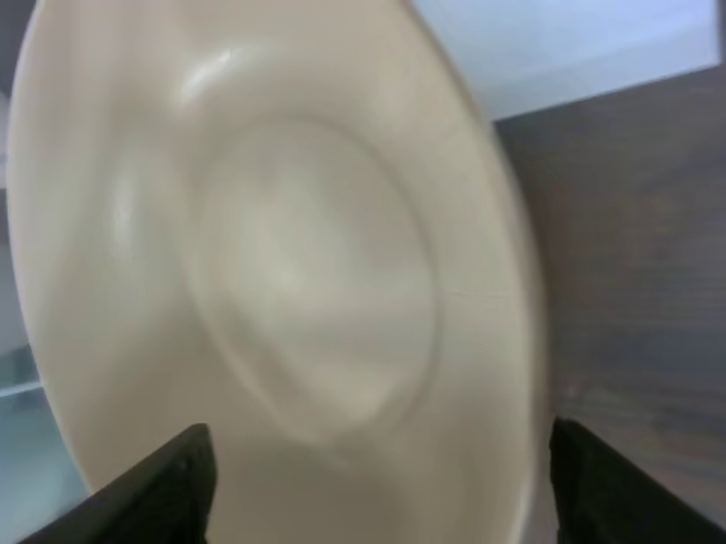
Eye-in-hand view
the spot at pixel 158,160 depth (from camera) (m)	0.190
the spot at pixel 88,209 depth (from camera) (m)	0.196
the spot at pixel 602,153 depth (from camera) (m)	0.114
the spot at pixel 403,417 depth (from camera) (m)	0.161
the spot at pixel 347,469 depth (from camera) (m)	0.175
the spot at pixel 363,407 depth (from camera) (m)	0.170
